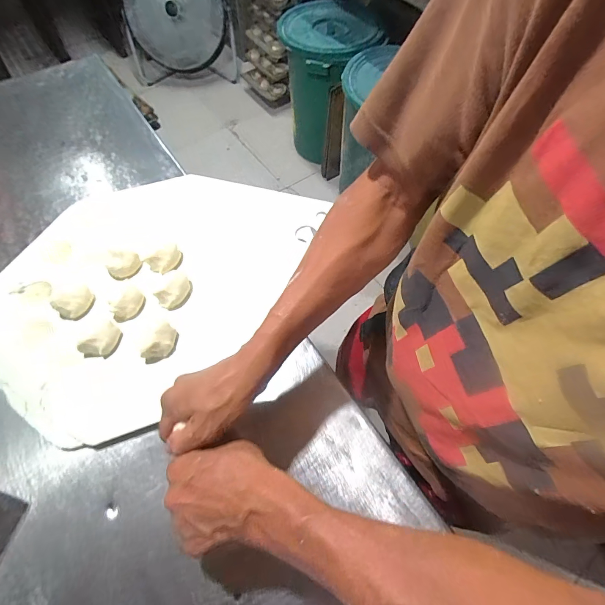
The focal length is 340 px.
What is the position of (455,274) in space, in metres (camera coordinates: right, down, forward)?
(0.116, -0.021, 0.256)

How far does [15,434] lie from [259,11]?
1.993 m

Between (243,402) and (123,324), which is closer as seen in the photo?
(243,402)

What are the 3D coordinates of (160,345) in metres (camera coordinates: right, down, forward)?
(-0.178, 0.054, 0.426)

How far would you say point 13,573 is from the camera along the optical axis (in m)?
0.340

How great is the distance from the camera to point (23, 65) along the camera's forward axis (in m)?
1.986

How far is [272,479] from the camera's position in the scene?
0.279m

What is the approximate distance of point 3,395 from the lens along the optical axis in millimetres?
411

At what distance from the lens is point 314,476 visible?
0.392 m

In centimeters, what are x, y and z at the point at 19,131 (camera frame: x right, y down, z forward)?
(-53.2, -32.2, 63.7)

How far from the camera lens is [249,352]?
0.319 m

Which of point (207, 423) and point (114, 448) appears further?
point (114, 448)

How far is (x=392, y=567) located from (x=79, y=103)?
90.1 cm

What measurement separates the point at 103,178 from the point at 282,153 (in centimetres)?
130.9

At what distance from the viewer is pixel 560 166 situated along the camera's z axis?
168 mm

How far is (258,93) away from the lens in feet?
6.158

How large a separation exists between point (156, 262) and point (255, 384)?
27.3cm

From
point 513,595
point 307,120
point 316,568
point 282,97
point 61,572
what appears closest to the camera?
point 513,595

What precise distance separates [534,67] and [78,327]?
52.1 cm

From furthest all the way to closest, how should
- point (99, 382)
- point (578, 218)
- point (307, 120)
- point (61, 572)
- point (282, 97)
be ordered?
point (282, 97) → point (307, 120) → point (99, 382) → point (61, 572) → point (578, 218)

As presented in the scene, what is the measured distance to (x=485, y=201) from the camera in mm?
216

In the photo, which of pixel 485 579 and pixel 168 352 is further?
pixel 168 352

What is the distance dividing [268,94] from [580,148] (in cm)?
201.2
